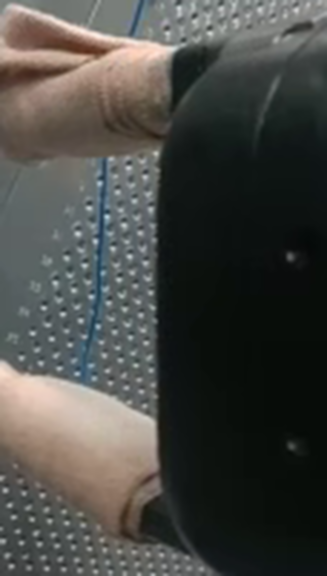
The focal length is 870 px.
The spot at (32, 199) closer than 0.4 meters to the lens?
no
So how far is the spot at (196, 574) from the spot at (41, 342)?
approx 0.360 meters
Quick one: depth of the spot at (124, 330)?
Roughly 0.697 meters from the viewpoint.
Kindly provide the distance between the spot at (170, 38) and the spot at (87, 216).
roughly 0.144 meters
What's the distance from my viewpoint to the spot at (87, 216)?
I'd say 0.629 meters.
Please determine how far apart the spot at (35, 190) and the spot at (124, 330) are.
Best guess: 0.159 meters.
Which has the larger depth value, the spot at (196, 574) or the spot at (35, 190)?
The spot at (196, 574) sits farther back.
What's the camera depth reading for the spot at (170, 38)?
Roughly 0.630 meters from the viewpoint.
